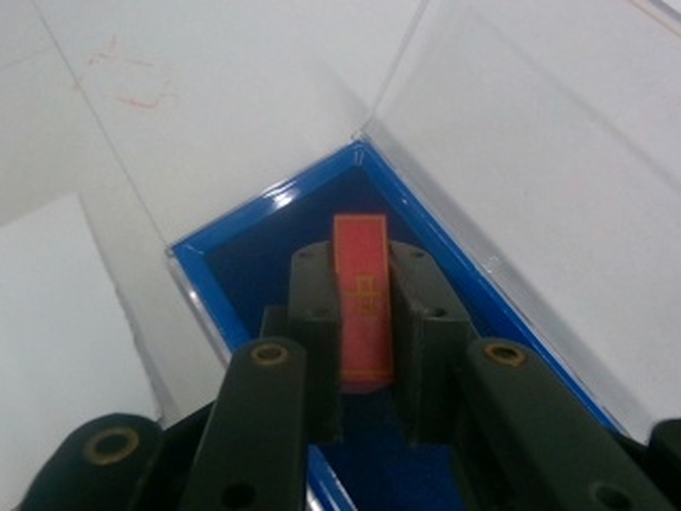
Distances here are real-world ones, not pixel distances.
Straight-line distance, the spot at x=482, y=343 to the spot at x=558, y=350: 10 centimeters.
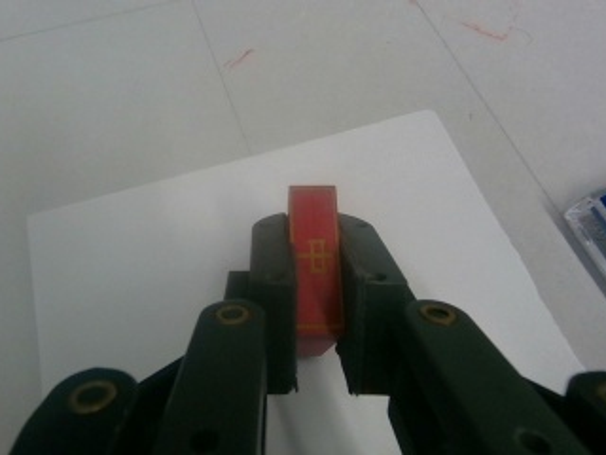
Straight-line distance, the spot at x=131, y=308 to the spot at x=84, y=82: 9 centimeters.
